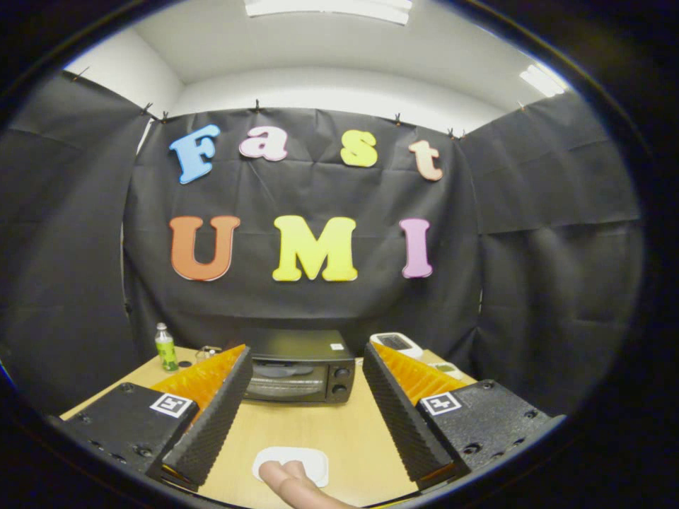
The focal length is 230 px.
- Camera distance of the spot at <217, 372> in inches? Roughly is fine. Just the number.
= 4
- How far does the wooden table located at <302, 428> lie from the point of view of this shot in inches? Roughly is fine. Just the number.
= 15
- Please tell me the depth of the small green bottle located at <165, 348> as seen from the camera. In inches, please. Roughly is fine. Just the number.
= 20
